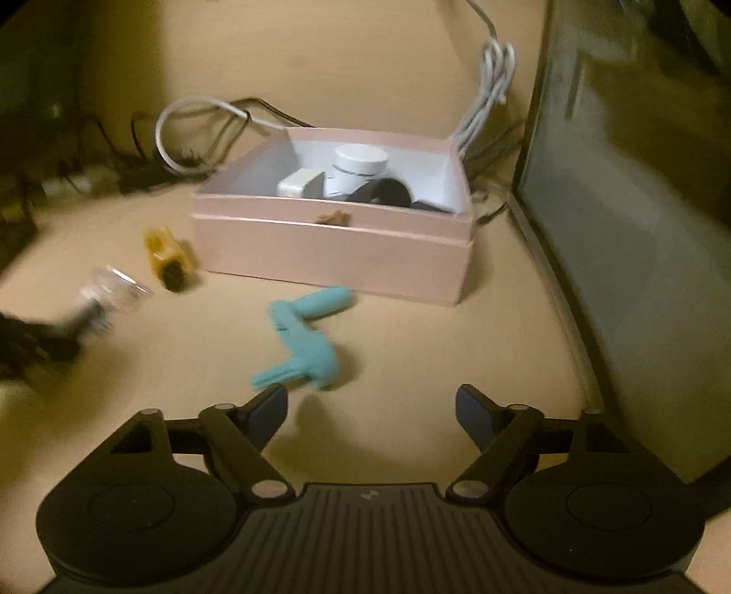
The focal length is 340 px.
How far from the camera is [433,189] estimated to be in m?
0.38

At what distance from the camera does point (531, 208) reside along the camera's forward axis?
0.30m

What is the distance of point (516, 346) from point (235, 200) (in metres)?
0.22

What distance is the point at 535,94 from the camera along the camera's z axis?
10.55 inches

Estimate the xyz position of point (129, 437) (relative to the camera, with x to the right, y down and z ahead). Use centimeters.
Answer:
(-5.7, 3.1, 6.2)

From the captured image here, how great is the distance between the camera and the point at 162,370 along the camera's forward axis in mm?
190

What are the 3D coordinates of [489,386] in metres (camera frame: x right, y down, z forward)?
(0.074, 0.048, 0.199)

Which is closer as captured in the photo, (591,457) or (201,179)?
(591,457)

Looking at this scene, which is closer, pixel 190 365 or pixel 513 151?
pixel 190 365

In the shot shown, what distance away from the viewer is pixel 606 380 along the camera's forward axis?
0.545ft

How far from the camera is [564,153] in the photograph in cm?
23.8

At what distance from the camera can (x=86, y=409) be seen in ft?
0.52

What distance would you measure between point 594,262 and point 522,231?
13.0 cm

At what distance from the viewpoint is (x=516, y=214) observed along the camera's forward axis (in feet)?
1.08

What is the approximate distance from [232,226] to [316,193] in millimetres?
78

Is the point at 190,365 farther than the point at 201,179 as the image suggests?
No

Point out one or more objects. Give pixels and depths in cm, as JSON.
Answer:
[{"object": "teal crank handle", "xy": [304, 338], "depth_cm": 19.6}, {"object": "grey computer case", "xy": [640, 229], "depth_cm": 14.8}]

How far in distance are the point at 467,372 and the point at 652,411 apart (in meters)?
0.12
